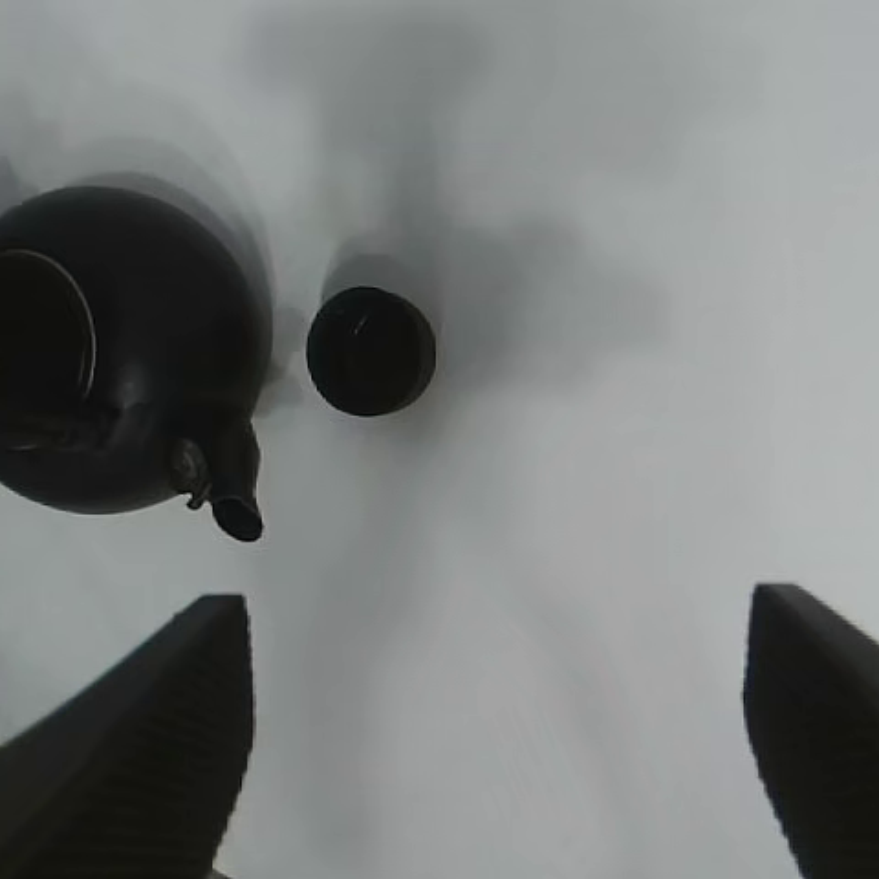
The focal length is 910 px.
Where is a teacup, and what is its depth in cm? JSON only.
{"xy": [370, 350], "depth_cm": 38.5}
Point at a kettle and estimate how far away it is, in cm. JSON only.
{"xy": [94, 350], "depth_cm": 33.9}
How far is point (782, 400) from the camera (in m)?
0.344
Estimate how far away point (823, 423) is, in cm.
33.9
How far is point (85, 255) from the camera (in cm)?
35.1
